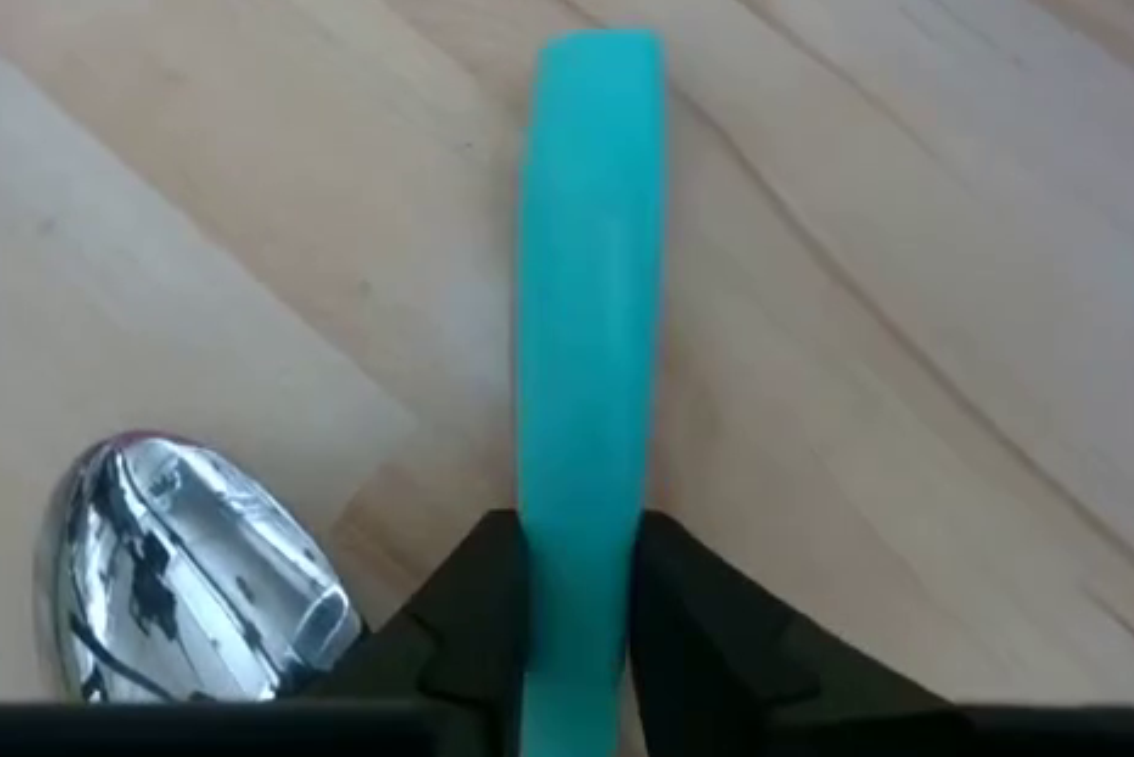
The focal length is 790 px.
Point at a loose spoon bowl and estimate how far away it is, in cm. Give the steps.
Pixel: (186, 578)
Opposite edges: (35, 568), (332, 568)
Span in the image = 332 - 35 = 297 px
Actual span ≈ 3.8 cm
Depth = focal length · actual span / span in the image = 790 · 3.8 / 297 = 10.1 cm
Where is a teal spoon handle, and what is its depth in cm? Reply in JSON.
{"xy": [590, 288], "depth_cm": 9.2}
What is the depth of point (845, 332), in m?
0.106
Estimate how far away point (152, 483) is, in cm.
10.0
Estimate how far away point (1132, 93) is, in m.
0.109
